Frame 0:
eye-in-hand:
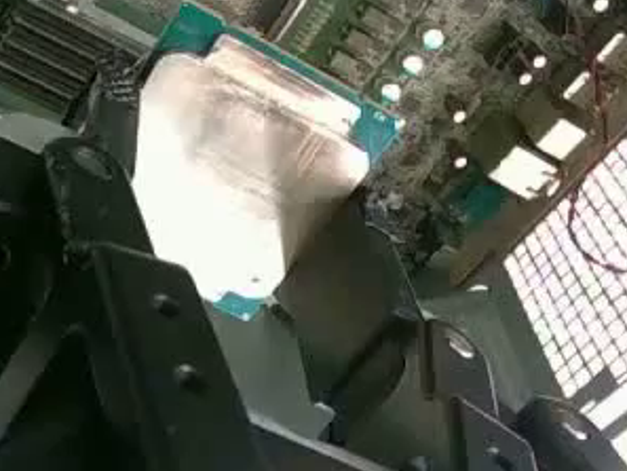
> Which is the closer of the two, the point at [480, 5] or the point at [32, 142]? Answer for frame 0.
the point at [32, 142]
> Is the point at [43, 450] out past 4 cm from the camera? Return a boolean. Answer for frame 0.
true
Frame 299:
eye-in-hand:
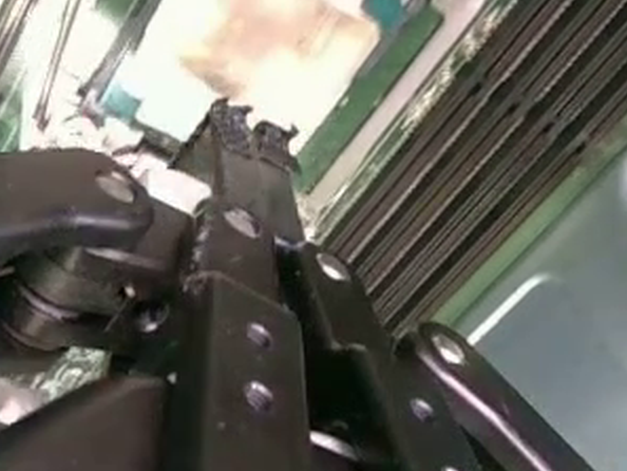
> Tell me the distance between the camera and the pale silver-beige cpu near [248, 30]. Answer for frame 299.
17.0 cm
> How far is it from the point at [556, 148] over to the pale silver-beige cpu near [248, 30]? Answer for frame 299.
8.0 cm
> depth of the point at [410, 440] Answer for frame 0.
10.1 cm
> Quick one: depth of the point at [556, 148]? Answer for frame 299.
20.5 cm
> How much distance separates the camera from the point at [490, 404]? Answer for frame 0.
11.2 cm
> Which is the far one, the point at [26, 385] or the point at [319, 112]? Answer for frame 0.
the point at [319, 112]
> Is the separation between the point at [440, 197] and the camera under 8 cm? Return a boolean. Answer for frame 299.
false
